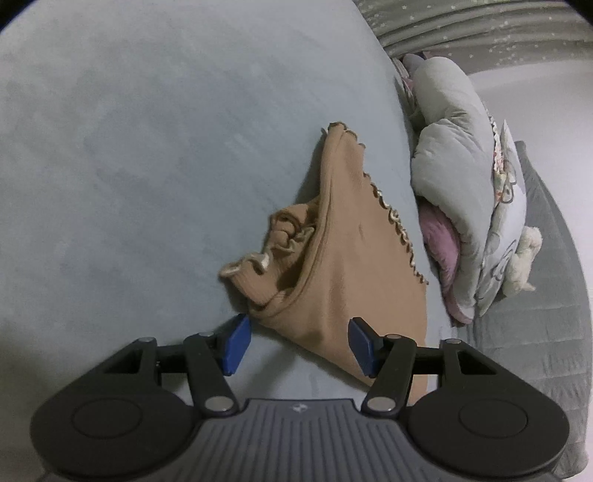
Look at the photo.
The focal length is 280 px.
The pink blanket located at (441, 239): how much farther than the grey-blue bed sheet located at (148, 148)? Round it.
approximately 47 centimetres

What's the length of the vector from the pink blanket located at (441, 239) to the grey-blue bed sheet located at (148, 148)? Round it.
approximately 62 centimetres

Looking at this photo, what's the depth of the point at (196, 313)? Round it.
approximately 13 centimetres

I'm checking: the point at (438, 141) further than 95 centimetres from the camera? (Y/N)
N

